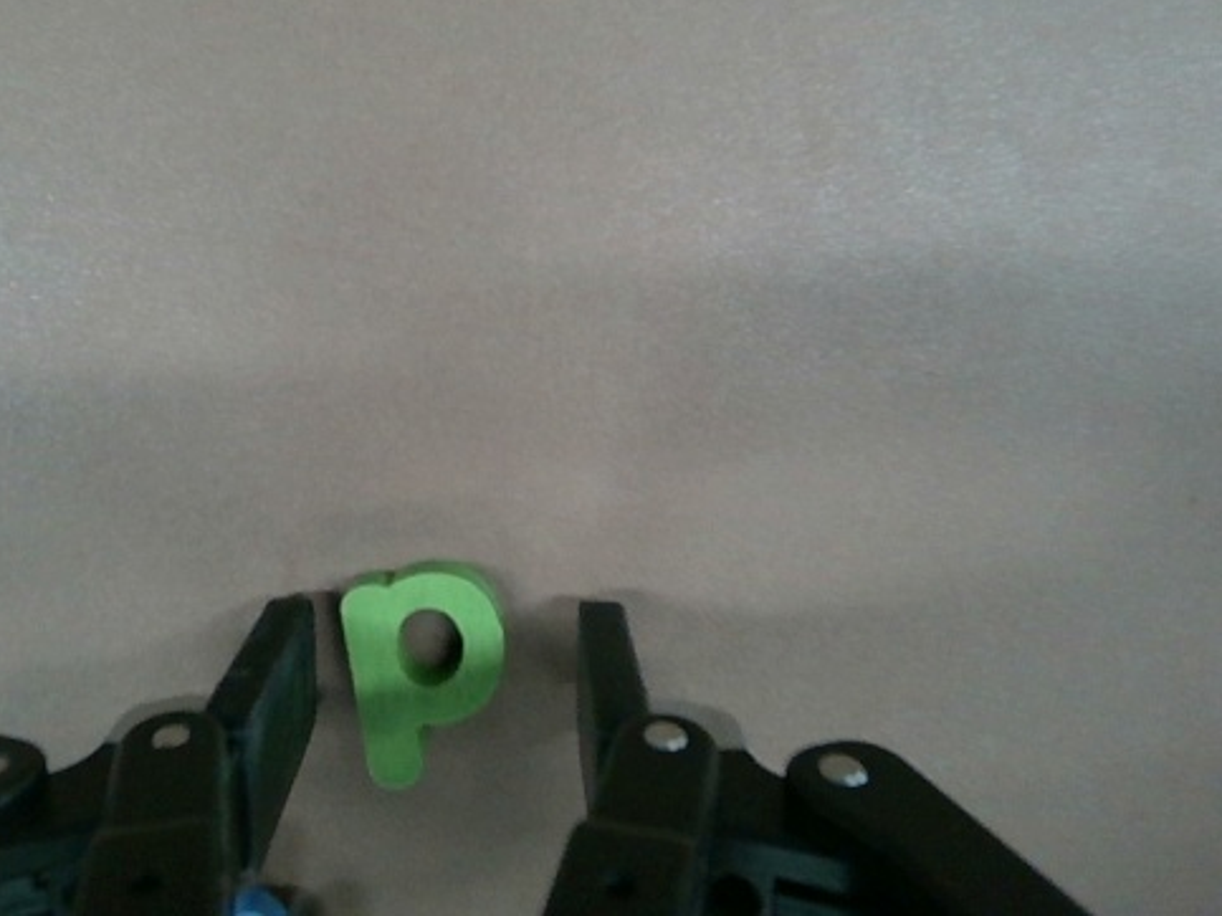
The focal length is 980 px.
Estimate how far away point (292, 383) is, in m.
0.158
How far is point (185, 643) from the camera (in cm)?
15.7
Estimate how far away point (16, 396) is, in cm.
15.6
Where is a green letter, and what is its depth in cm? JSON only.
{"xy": [403, 699], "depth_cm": 15.0}
